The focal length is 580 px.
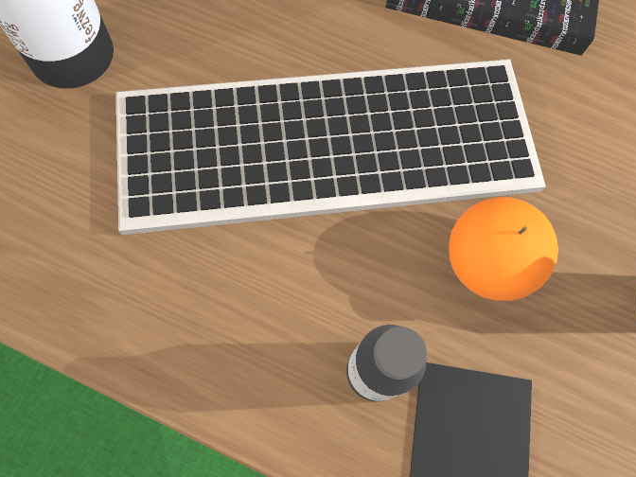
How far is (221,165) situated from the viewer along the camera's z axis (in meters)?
0.481

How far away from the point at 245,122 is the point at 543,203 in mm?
267

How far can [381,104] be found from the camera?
0.507m

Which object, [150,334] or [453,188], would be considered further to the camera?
[453,188]

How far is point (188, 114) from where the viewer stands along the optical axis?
494 mm

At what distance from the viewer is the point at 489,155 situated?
19.51 inches

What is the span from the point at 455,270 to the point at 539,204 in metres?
0.117

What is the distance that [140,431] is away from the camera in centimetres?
107.3

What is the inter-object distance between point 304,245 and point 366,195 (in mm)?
67

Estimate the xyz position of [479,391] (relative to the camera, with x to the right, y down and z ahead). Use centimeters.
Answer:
(12.4, 11.7, 44.3)

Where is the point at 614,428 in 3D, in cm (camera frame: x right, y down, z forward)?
(22.7, 14.5, 44.3)

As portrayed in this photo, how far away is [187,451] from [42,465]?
0.261 m

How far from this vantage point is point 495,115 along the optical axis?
20.03 inches

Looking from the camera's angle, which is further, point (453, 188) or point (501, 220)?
point (453, 188)

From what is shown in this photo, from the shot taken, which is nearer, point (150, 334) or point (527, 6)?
point (150, 334)

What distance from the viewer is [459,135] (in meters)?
0.504

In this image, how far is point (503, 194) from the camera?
0.498 meters
